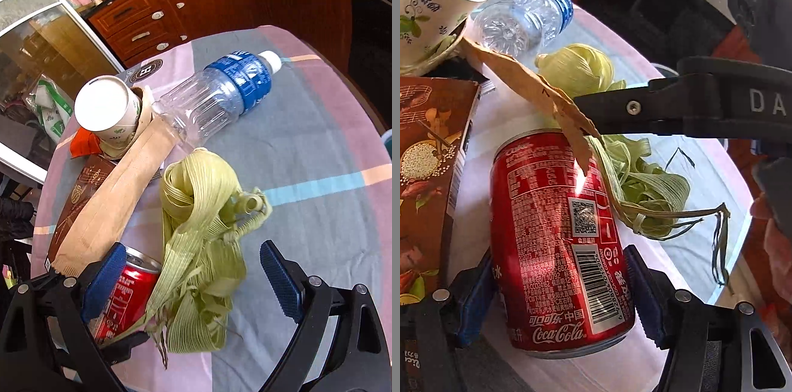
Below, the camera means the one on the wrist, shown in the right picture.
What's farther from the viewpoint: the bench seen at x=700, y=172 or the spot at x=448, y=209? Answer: the bench seen at x=700, y=172
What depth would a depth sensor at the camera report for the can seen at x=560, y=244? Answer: 0.085 m
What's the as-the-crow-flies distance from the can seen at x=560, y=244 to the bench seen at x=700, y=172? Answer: 0.198 m
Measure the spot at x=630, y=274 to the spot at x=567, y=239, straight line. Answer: 0.035 m
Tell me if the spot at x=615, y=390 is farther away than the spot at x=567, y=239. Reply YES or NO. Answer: YES
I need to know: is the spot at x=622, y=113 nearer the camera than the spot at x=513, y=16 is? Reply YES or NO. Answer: YES
